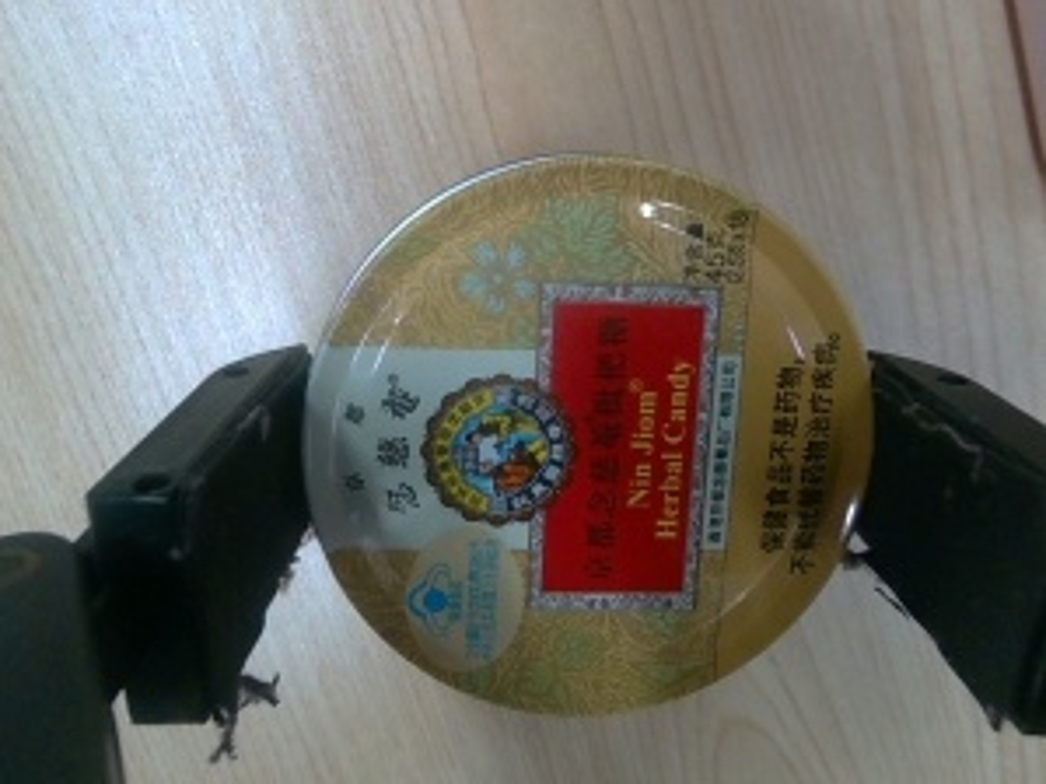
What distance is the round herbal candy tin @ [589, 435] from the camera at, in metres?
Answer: 0.079
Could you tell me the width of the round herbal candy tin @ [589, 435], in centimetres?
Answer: 6.1
